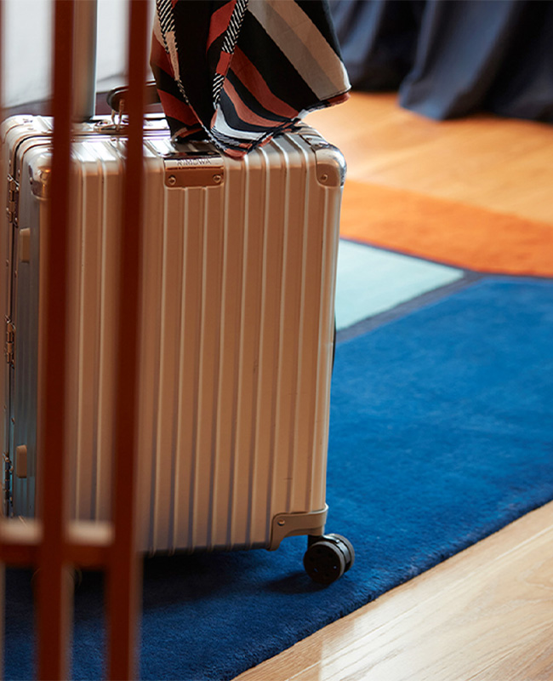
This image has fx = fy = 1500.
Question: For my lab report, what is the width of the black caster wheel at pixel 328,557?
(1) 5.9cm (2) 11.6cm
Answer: 1

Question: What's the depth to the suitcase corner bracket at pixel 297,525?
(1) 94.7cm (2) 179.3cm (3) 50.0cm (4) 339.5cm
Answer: 2

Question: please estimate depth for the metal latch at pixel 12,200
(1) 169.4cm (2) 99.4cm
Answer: 1

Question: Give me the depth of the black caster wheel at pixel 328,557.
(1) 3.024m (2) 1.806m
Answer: 2

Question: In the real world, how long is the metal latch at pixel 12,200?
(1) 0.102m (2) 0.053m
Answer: 2

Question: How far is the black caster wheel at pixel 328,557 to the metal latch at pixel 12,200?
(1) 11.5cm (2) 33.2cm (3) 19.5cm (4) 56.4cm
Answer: 4

